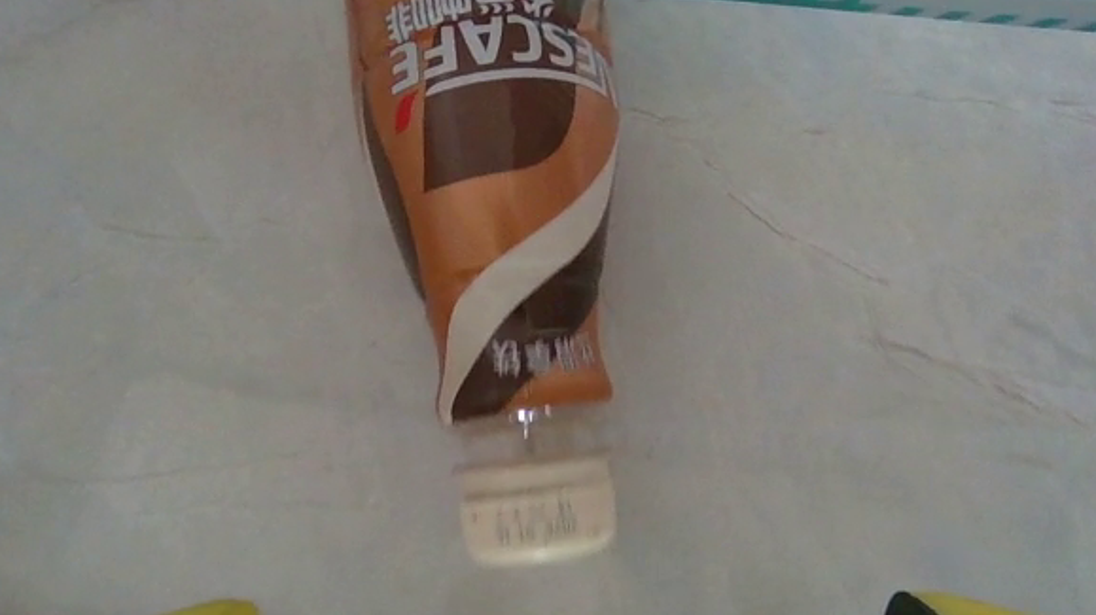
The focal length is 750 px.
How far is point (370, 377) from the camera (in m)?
0.18
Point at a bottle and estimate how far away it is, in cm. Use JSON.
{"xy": [487, 112], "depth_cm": 14.1}
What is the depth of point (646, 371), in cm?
17.9
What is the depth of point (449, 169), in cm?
14.3
